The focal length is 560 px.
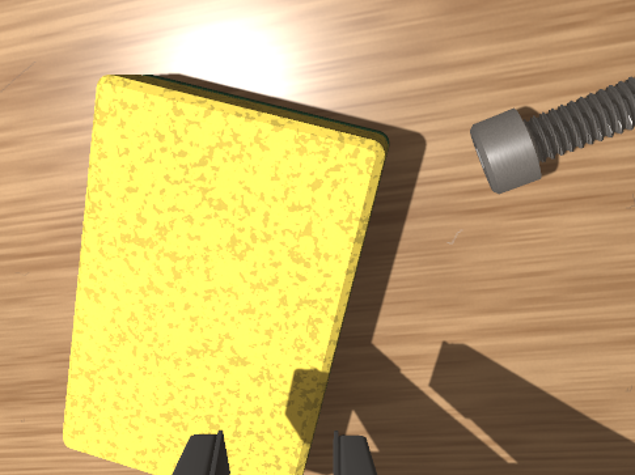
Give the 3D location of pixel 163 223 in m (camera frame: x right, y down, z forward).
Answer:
(-0.039, -0.004, 0.141)

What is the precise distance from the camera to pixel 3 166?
17.3 cm

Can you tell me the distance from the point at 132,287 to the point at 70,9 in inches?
3.13

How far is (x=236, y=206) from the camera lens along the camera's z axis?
13.6 centimetres

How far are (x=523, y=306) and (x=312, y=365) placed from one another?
0.062 m

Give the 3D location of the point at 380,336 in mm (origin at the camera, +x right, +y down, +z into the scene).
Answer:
(19, 30, 167)

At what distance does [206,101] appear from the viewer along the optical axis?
0.131m

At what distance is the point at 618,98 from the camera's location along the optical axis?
4.97 inches

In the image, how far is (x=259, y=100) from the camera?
0.153 meters

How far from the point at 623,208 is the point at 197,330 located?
0.382 ft

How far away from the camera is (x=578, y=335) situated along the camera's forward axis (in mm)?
156

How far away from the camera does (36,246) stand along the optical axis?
17.9cm

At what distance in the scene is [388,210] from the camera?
0.511 feet
